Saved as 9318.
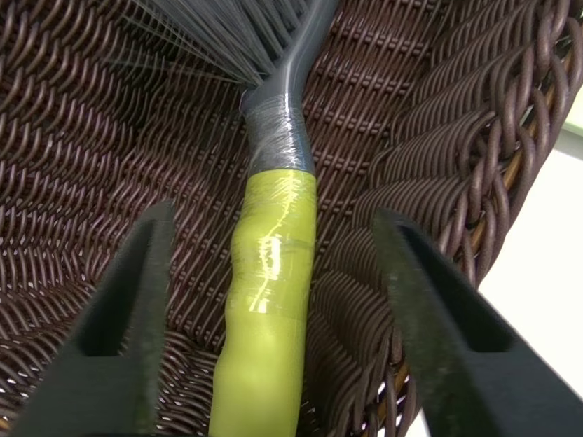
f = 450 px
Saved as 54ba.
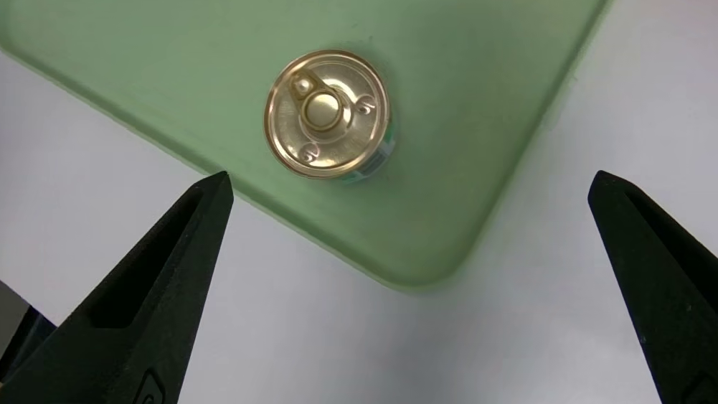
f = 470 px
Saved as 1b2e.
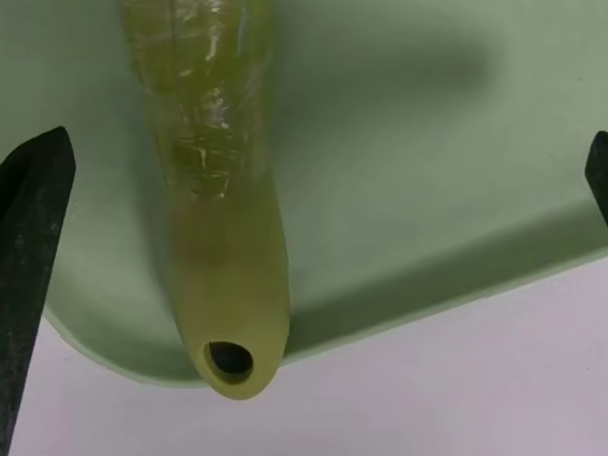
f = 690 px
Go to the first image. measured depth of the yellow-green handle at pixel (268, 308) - 14.7 centimetres.
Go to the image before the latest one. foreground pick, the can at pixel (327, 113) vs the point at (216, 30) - The can at pixel (327, 113).
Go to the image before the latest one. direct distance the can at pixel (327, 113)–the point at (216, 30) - 11.7 centimetres.
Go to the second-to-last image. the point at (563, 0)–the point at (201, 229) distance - 22.9 centimetres.
